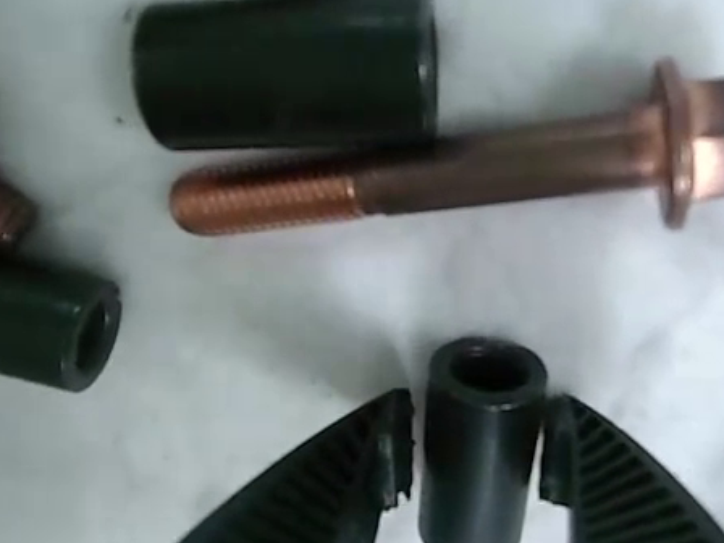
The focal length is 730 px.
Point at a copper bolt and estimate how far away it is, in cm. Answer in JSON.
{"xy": [532, 167], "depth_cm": 8.5}
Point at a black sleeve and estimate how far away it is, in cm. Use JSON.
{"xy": [482, 446], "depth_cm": 10.7}
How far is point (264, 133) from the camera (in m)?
0.086
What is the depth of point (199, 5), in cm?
8.3
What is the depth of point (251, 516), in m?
0.097
